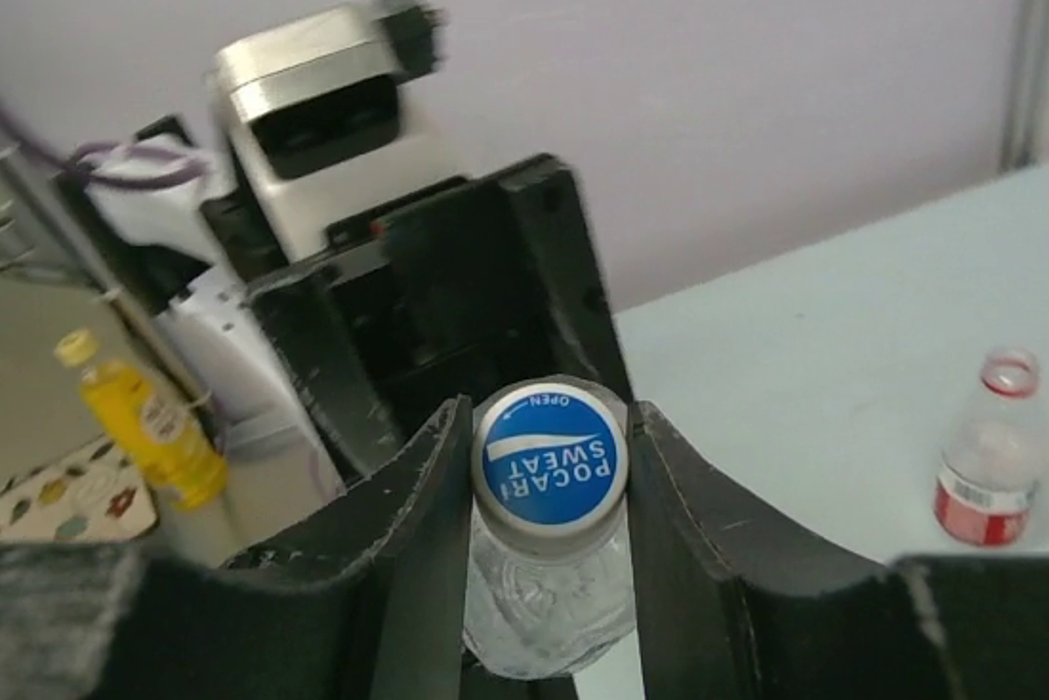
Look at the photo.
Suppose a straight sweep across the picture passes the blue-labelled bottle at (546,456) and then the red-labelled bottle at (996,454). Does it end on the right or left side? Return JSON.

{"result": "right"}

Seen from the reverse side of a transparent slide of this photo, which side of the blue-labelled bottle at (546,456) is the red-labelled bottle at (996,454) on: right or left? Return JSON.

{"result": "left"}

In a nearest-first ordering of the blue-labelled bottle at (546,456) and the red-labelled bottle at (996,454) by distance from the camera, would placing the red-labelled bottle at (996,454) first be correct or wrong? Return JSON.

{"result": "wrong"}

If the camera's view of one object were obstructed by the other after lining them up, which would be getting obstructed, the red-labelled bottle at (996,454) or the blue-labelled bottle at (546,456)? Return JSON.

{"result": "the red-labelled bottle"}

